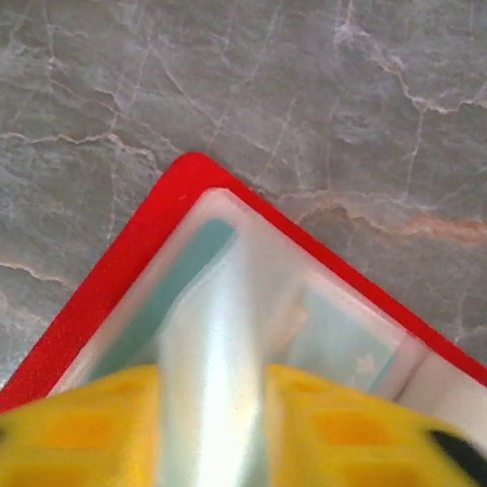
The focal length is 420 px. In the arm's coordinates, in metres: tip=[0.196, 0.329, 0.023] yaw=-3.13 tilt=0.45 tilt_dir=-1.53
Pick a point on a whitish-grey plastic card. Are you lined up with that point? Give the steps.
Whitish-grey plastic card: pixel (214, 316)
Spot straight below the gripper: (213, 385)
Error right in the picture ~ 0.000 m
Error up in the picture ~ 0.016 m
Picture right, in the arm's axes = (cos(yaw), sin(yaw)) = (cos(-3.13), sin(-3.13)) = (-1.000, -0.012)
Picture up, in the arm's axes = (-sin(yaw), cos(yaw)) = (0.012, -1.000)
Move = error right * picture right + error up * picture up = 0.000 * (-1.000, -0.012) + 0.016 * (0.012, -1.000) = (0.000, -0.016) m
Target = tip + move = (0.196, 0.329) + (0.000, -0.016) = (0.196, 0.313) m
Distance to move = sqrt(0.000**2 + (-0.016)**2) = 0.016 m
Lined up (within 0.02 m)? 0.016 < 0.02, so yes
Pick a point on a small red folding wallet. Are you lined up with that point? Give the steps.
Small red folding wallet: pixel (121, 259)
Spot straight below the gripper: (213, 385)
Error right in the picture ~ -0.022 m
Error up in the picture ~ 0.027 m
Picture right, in the arm's axes = (cos(yaw), sin(yaw)) = (cos(-3.13), sin(-3.13)) = (-1.000, -0.012)
Picture up, in the arm's axes = (-sin(yaw), cos(yaw)) = (0.012, -1.000)
Move = error right * picture right + error up * picture up = -0.022 * (-1.000, -0.012) + 0.027 * (0.012, -1.000) = (0.022, -0.027) m
Target = tip + move = (0.196, 0.329) + (0.022, -0.027) = (0.218, 0.302) m
Distance to move = sqrt(0.022**2 + (-0.027)**2) = 0.035 m
Lined up (within 0.02 m)? 0.035 >= 0.02, so no
